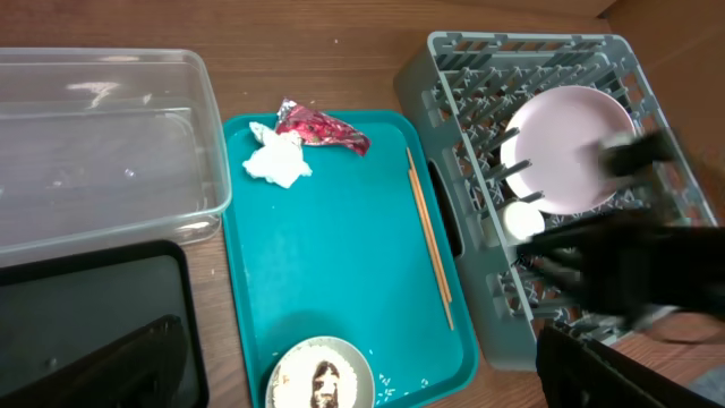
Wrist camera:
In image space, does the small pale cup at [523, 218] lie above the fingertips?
yes
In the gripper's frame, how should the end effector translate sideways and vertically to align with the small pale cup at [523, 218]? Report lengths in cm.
right by 20.9 cm / down by 15.4 cm
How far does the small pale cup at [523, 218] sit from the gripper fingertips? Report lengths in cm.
43.9 cm
